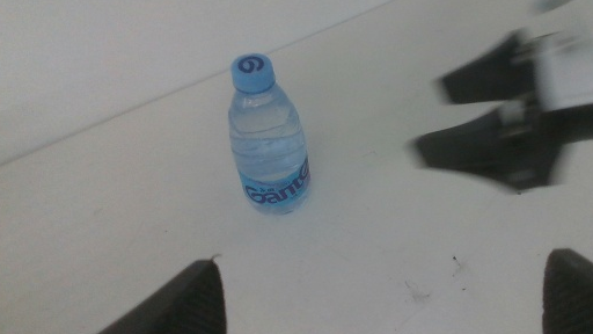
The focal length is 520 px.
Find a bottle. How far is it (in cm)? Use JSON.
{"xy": [265, 130], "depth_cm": 42.7}
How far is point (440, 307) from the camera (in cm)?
44.8
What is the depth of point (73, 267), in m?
0.480
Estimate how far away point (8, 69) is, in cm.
49.9
